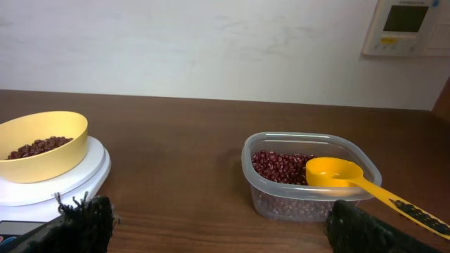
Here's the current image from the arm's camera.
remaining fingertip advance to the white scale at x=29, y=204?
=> ~129 millimeters.
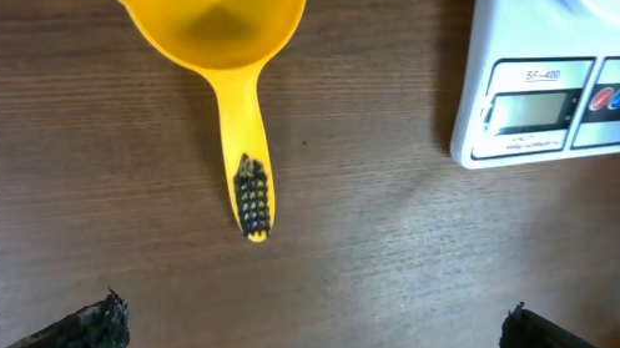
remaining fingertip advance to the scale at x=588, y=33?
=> ~152 millimeters.
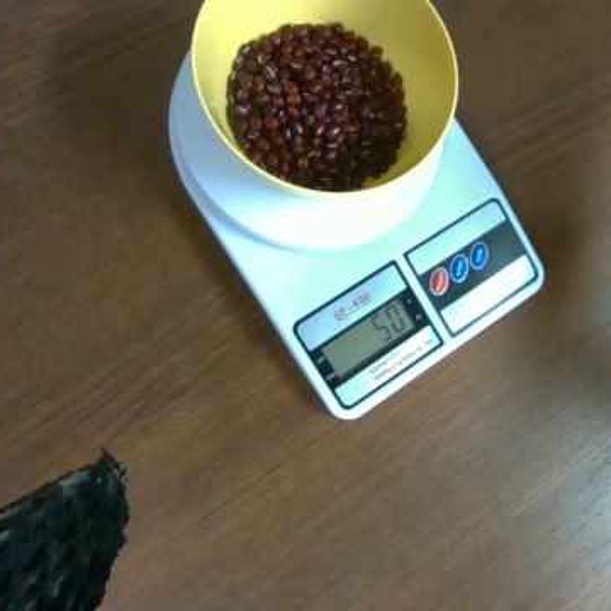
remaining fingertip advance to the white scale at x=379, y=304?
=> ~204 millimeters.
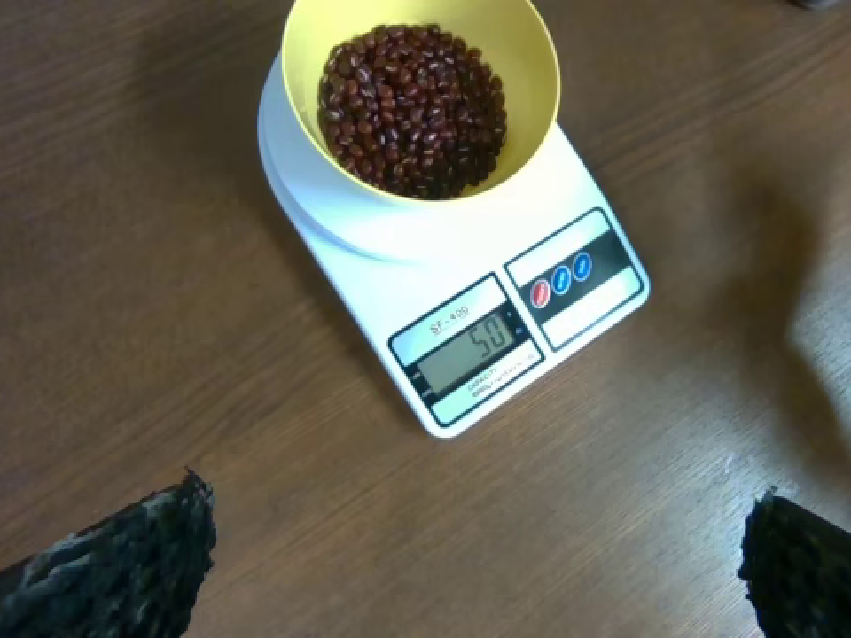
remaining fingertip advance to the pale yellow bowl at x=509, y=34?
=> ~238 millimeters.
